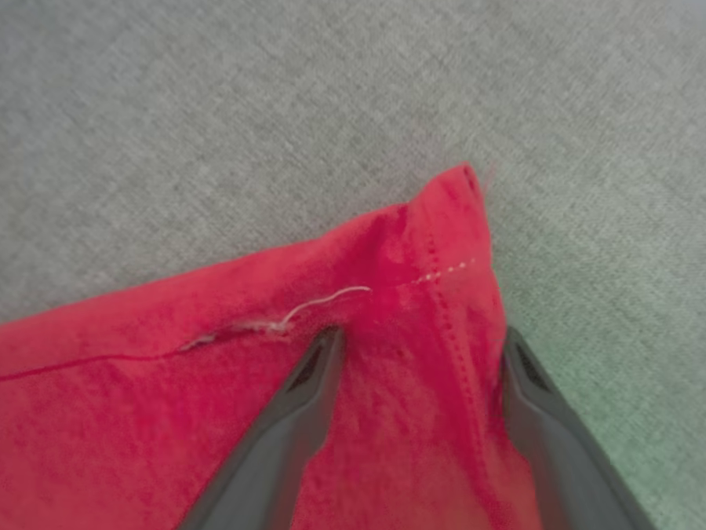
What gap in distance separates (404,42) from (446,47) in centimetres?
1.2

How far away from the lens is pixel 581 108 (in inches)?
4.18

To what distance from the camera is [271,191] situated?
0.366 feet

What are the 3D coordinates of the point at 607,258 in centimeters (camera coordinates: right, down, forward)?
(7.5, -0.2, 10.4)

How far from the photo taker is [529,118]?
10.7 cm

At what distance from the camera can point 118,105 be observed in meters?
0.116

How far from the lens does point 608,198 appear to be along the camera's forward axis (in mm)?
105

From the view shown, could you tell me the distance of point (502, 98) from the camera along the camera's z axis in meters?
0.108

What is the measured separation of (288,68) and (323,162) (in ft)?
0.095

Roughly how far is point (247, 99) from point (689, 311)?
0.472 feet

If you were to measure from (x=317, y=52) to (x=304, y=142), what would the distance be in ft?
0.087

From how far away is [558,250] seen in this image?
105 millimetres

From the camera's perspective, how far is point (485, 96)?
0.108m

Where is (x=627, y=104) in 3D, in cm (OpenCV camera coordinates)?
(8.2, -4.9, 10.5)

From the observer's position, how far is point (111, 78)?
4.59 inches

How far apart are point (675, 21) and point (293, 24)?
4.58 inches

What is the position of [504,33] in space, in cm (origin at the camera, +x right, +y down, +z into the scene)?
(4.4, -6.8, 10.8)

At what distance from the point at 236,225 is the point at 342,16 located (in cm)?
6.7
